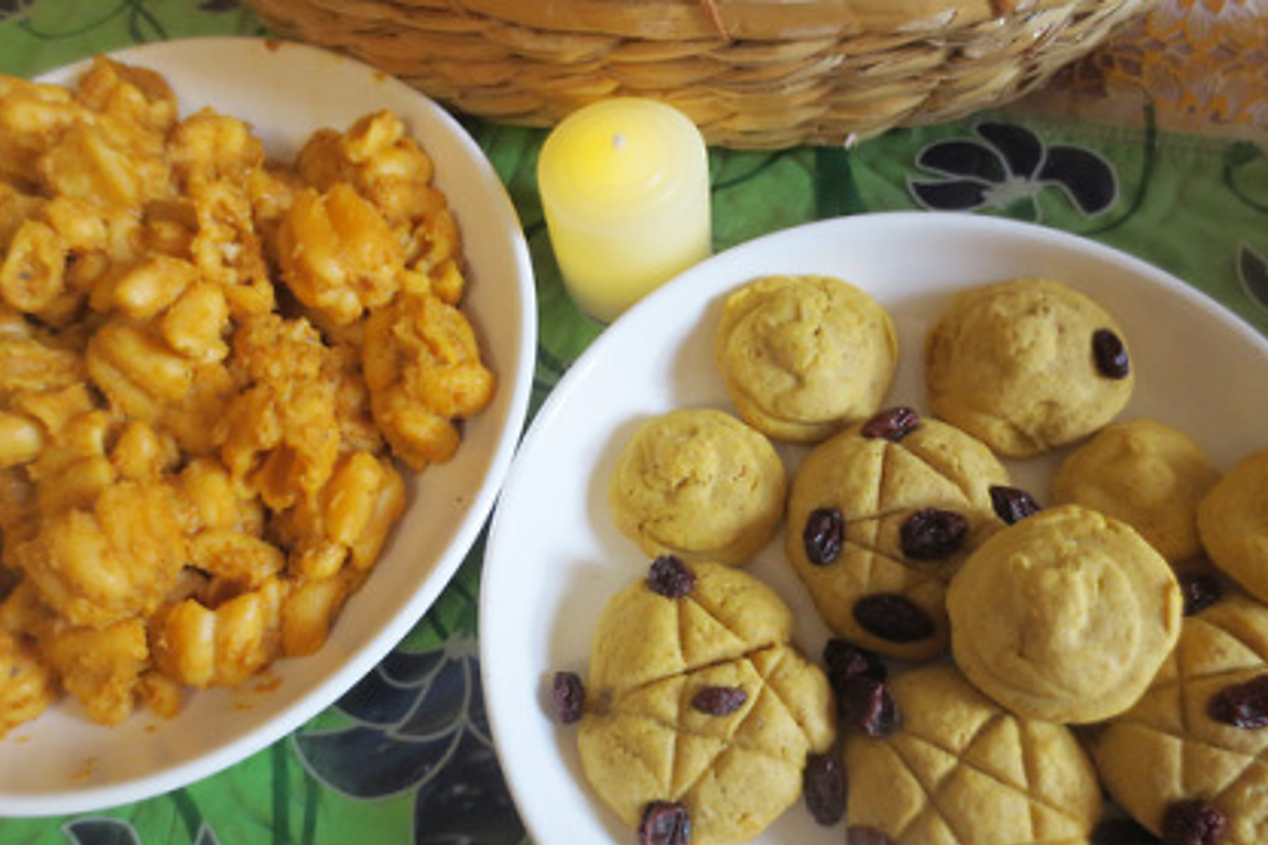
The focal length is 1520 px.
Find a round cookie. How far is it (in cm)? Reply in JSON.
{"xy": [974, 813], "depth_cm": 33.6}
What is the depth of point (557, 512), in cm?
38.7
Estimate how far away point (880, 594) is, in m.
0.357
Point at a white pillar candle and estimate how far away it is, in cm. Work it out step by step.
Position in the image: (624, 202)
Edges: (609, 320), (637, 98)
Apparent size = √((637 − 609)² + (320 − 98)²) = 224 px
True size ≈ 5.8 cm
Depth = focal length × true size / apparent size = 1520 × 5.8 / 224 = 39.4 cm
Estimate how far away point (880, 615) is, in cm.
35.5
